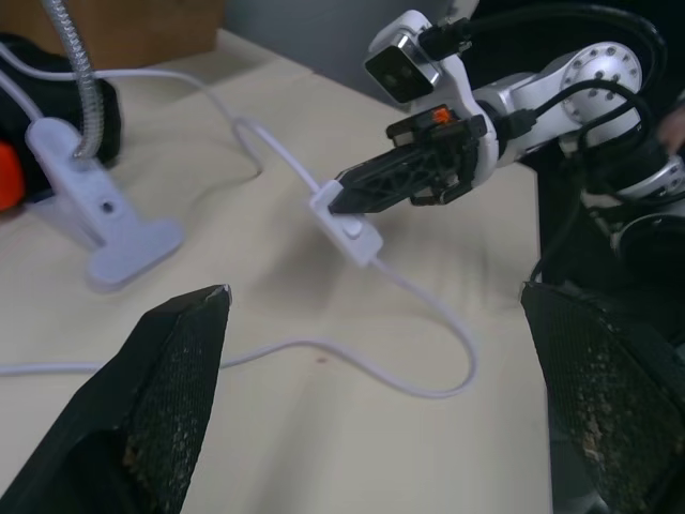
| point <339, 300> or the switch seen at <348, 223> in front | the switch seen at <348, 223> |
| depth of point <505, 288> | 38.8 cm |
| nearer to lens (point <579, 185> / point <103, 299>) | point <103, 299> |
